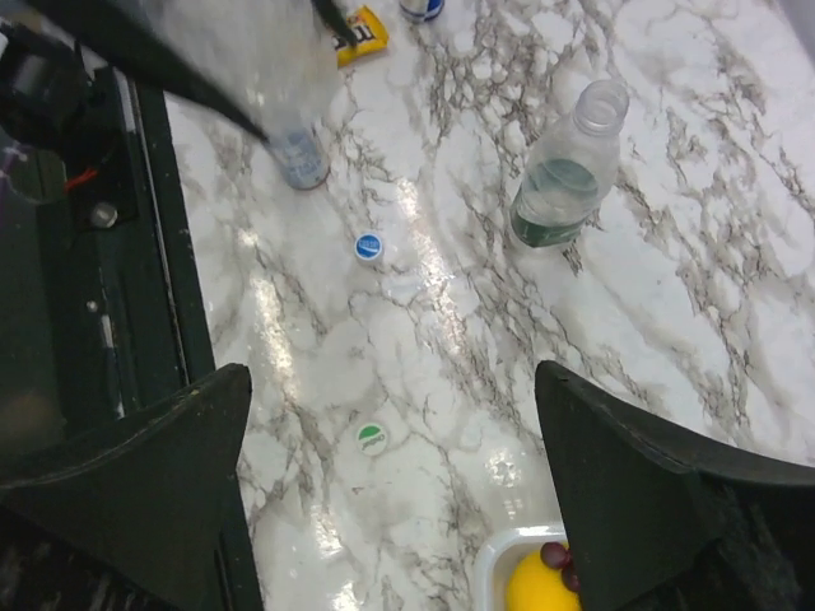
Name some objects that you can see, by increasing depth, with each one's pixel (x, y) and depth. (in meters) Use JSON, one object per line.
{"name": "clear plastic bottle", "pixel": [572, 167], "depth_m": 0.339}
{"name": "white bowl", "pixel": [497, 559], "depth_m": 0.357}
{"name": "blue can", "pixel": [299, 157], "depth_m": 0.479}
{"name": "blue bottle cap", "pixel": [368, 246], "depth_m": 0.508}

